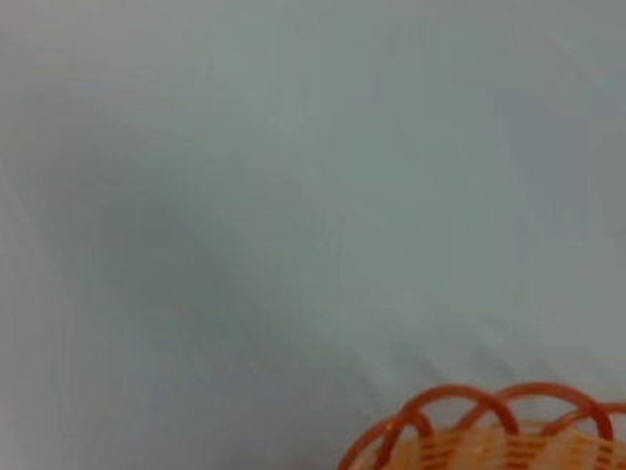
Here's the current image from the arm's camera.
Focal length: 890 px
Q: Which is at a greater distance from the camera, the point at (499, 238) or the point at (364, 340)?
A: point at (499, 238)
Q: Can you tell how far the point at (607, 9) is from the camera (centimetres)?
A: 45
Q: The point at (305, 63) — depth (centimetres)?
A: 36
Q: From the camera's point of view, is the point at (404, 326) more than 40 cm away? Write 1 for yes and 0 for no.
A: 0
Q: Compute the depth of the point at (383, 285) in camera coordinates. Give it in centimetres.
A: 31
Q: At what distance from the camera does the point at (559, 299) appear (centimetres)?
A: 34
